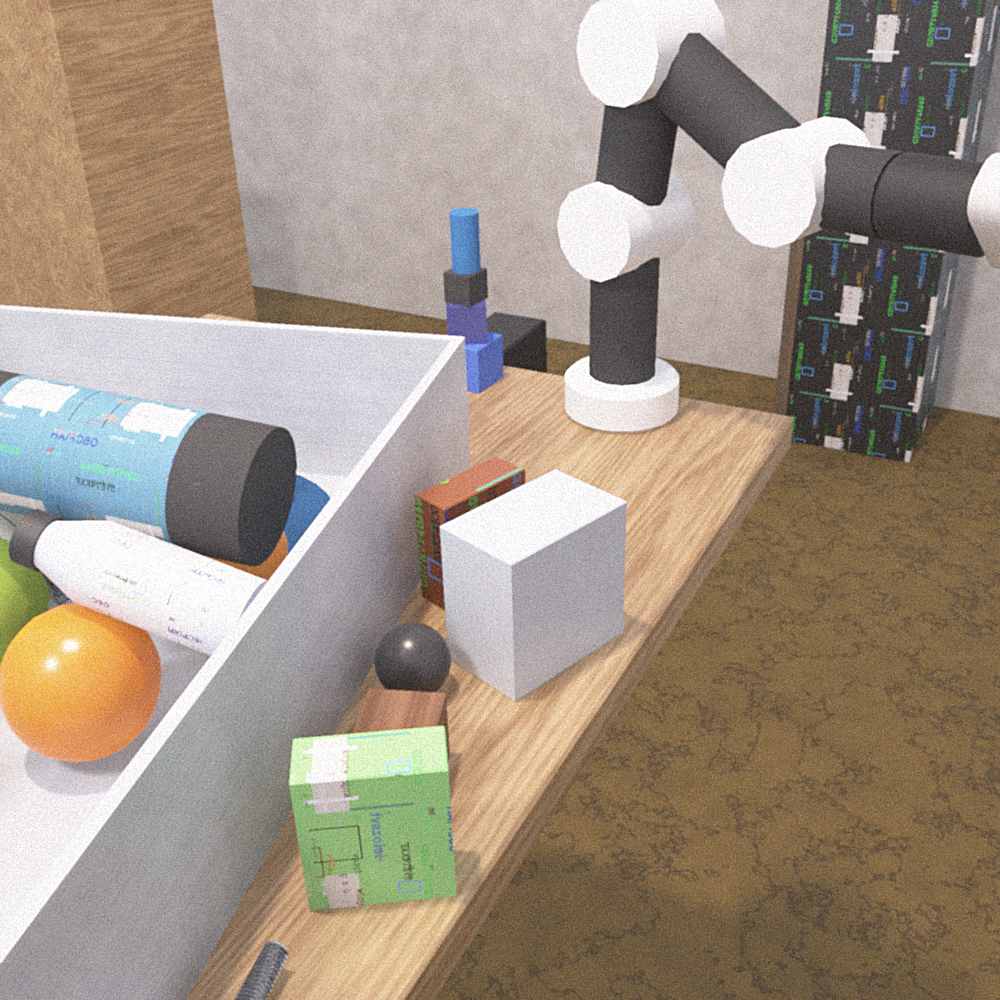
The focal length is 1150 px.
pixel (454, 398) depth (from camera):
78.6 cm
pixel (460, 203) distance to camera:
345.5 cm
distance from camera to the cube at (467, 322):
98.3 cm
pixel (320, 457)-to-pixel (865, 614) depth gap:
135.3 cm
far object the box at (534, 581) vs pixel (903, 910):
Pixel (903, 910)
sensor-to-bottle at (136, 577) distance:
56.1 cm
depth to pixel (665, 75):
78.0 cm
